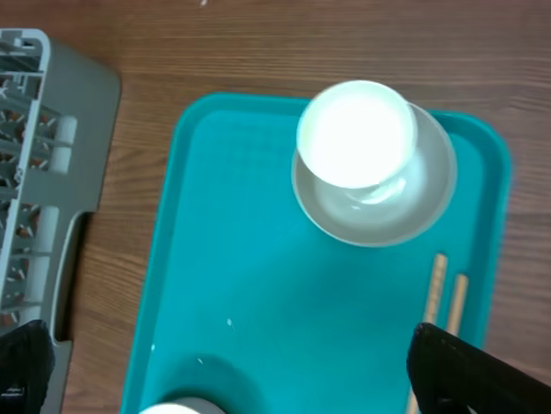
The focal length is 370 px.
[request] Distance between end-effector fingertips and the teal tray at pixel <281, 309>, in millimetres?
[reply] 271 mm.
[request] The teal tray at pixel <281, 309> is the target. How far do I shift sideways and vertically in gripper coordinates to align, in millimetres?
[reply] Right: 49 mm; down: 165 mm.
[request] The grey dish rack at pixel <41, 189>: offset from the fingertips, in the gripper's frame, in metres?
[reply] Left: 0.190 m; down: 0.069 m; forward: 0.274 m.
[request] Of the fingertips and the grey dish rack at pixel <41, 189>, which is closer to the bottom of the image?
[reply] The fingertips.
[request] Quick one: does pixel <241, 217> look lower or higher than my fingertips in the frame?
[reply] Higher.
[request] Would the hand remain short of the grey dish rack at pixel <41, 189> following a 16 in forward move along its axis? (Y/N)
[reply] N.
